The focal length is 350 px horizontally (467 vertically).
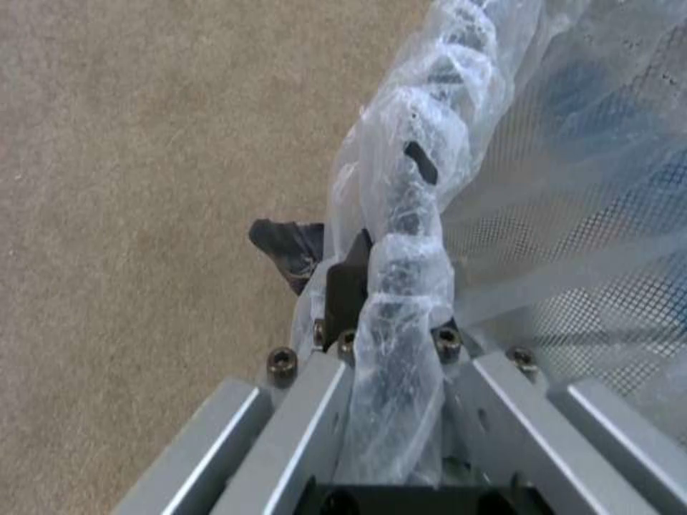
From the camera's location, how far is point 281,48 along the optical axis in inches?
17.30

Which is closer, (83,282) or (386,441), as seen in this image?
(386,441)

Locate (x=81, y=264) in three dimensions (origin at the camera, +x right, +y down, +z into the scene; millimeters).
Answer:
(-258, 1, 337)

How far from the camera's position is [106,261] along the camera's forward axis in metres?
0.341

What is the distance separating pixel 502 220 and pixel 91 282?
0.367m

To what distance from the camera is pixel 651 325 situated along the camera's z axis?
19.0 cm

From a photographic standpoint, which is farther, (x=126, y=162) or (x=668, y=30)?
(x=126, y=162)

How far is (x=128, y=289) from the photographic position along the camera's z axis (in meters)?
0.339

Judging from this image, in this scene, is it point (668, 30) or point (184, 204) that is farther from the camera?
point (184, 204)

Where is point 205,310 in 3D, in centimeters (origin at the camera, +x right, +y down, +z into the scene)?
(-13.9, 3.6, 34.6)

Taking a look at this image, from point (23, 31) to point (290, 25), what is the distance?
0.298m

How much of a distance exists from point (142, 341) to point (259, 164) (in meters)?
0.181

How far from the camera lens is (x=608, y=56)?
0.172 metres

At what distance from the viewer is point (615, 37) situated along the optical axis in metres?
0.166

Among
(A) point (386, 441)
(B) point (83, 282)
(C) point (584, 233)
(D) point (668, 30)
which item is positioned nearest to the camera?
(A) point (386, 441)

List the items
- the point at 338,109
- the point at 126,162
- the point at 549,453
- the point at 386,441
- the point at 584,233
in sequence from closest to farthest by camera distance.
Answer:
the point at 549,453 < the point at 386,441 < the point at 584,233 < the point at 126,162 < the point at 338,109

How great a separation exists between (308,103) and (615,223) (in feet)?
1.077

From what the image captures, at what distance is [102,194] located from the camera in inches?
14.04

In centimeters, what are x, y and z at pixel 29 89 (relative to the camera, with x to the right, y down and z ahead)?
(-34.0, -13.9, 37.1)

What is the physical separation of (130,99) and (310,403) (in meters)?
0.419

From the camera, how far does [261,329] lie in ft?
1.153

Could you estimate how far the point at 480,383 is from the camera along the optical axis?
8.6cm

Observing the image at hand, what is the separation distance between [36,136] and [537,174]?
467 mm
